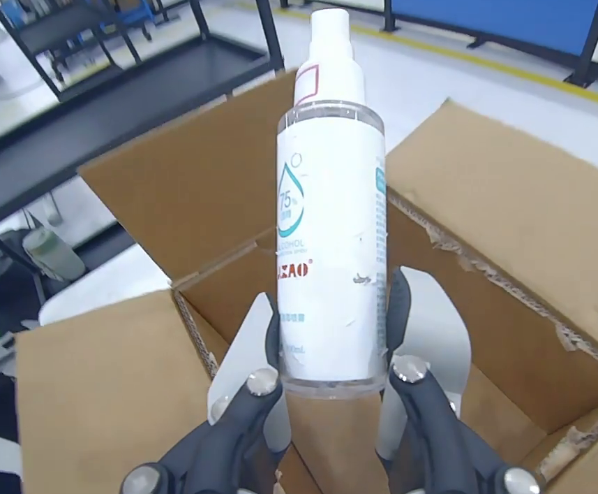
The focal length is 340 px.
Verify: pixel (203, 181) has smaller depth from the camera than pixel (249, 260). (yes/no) Yes.
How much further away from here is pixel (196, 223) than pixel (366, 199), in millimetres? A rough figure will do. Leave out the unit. 194
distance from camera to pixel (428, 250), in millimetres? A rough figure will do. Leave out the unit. 324
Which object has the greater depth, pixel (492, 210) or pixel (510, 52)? pixel (510, 52)
